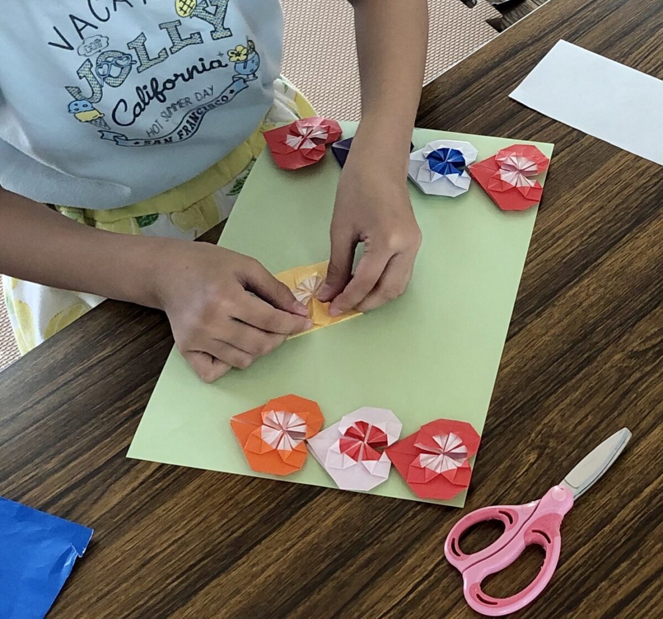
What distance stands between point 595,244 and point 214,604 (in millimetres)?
362

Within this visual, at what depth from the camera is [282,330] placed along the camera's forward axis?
0.56 metres

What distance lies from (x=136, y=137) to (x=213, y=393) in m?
0.28

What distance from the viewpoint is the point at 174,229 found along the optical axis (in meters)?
0.77

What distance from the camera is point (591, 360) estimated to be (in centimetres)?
51

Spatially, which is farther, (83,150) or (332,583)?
(83,150)

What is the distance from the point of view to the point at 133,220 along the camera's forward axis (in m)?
0.75

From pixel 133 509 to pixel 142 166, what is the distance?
1.14 feet

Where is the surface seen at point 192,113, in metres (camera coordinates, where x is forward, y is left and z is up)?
(0.71, 0.13, 0.18)

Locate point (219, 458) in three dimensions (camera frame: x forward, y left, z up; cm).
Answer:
(51, 7, -10)

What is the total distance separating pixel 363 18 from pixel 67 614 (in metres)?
0.54

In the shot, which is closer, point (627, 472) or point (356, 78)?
point (627, 472)

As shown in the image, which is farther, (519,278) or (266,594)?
(519,278)

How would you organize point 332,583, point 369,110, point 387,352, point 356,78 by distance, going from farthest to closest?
point 356,78
point 369,110
point 387,352
point 332,583

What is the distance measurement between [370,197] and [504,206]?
0.35ft

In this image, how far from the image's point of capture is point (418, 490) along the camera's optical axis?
0.47m

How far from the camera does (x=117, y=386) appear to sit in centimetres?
55

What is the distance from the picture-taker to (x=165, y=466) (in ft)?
1.67

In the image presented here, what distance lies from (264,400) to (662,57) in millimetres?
456

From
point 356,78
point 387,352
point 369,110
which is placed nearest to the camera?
point 387,352

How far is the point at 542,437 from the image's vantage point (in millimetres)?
484

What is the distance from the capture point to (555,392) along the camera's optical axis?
50 centimetres

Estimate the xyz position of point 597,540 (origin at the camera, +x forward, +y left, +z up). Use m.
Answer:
(0.44, -0.15, -0.13)
